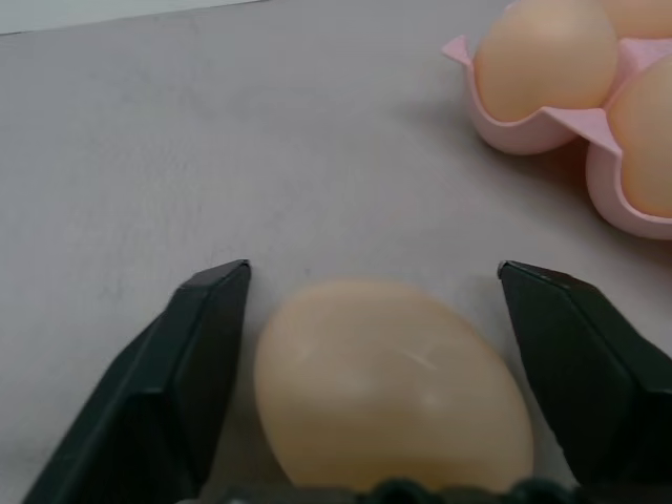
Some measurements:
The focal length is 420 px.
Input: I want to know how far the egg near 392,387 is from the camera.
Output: 7 cm
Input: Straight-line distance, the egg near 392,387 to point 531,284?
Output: 4 cm
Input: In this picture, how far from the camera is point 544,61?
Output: 10 cm
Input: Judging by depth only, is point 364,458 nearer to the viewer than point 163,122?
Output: yes
